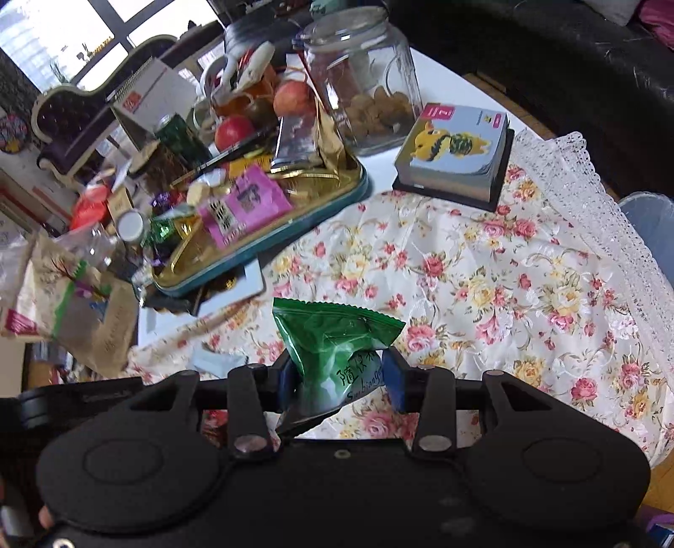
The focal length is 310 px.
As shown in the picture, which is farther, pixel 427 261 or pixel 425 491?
pixel 427 261

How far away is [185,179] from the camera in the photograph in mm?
423

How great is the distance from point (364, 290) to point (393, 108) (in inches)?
9.45

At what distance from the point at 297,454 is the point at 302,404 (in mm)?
58

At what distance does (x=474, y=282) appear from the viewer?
28.3 cm

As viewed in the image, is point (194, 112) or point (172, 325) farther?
point (194, 112)

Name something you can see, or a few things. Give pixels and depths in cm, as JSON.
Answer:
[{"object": "green snack packet", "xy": [332, 337], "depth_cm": 12.5}, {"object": "card box", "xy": [456, 152], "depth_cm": 31.6}]

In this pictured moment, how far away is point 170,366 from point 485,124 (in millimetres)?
506

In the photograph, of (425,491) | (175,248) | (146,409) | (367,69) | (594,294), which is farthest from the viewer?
(175,248)

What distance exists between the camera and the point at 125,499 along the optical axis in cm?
3.2

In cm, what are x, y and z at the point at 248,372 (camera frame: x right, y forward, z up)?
(-3.0, 9.1, -2.9)

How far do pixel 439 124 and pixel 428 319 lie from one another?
0.24 meters

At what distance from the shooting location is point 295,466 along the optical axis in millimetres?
51

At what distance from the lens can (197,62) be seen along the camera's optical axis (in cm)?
156.7

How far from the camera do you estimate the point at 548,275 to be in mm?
260

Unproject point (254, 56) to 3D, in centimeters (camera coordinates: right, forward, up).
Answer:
(-20.0, 55.0, 48.9)

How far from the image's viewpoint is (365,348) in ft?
0.41

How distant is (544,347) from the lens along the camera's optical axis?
23.1cm
